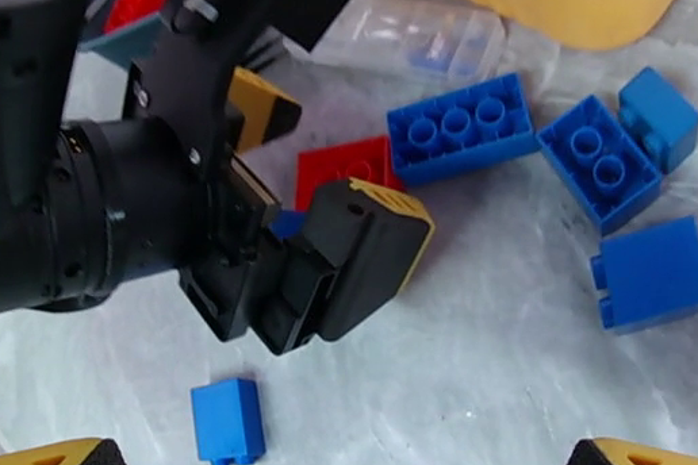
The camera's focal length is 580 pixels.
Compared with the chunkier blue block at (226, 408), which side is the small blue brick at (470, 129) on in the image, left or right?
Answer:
Right.
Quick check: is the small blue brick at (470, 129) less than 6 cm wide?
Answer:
Yep.
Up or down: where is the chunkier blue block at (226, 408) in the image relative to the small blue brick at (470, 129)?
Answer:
Down.
